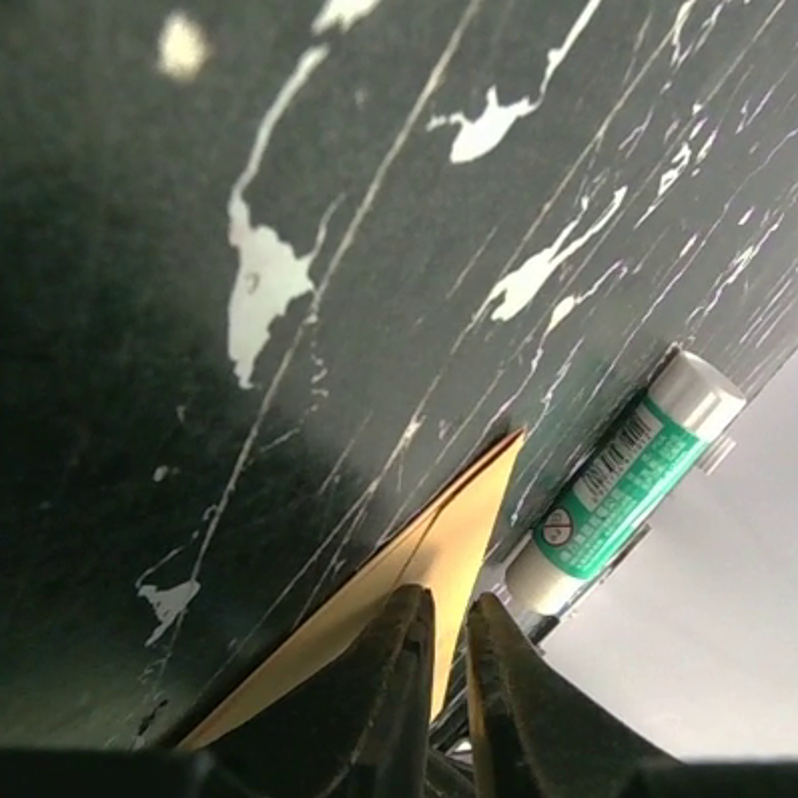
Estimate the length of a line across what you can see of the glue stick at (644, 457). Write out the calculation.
Real size ≈ 7.5 cm
Edges: (522, 603), (717, 371)
Size in the image = √((717 - 522)² + (603 - 371)²) = 303 px
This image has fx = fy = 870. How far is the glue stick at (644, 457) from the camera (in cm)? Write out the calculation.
Depth = focal length × real size / size in the image = 870 × 7.5 / 303 = 21.5 cm
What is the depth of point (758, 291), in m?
0.229
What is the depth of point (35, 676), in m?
0.065
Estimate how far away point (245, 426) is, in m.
0.061
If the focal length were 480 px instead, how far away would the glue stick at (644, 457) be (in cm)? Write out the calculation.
Depth = focal length × real size / size in the image = 480 × 7.5 / 303 = 11.9 cm
